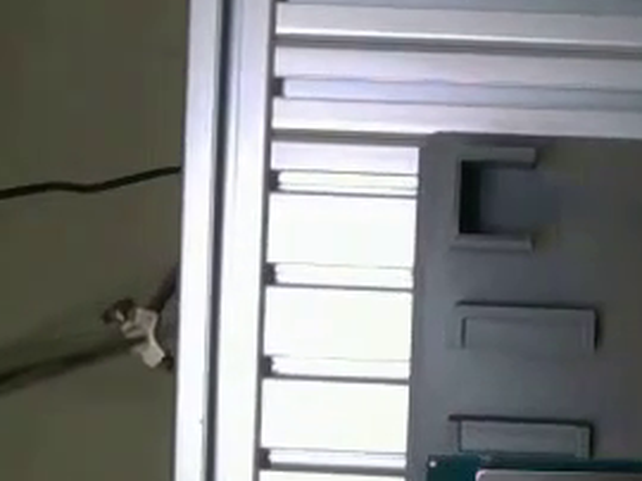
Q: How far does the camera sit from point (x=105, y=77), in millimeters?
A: 1295 mm
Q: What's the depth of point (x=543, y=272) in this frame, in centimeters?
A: 38.0 cm
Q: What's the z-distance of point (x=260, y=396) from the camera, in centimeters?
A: 41.2 cm
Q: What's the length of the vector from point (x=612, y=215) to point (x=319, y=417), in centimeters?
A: 15.1 cm
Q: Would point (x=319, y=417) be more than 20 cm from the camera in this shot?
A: yes
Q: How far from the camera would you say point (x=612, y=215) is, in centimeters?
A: 37.5 cm
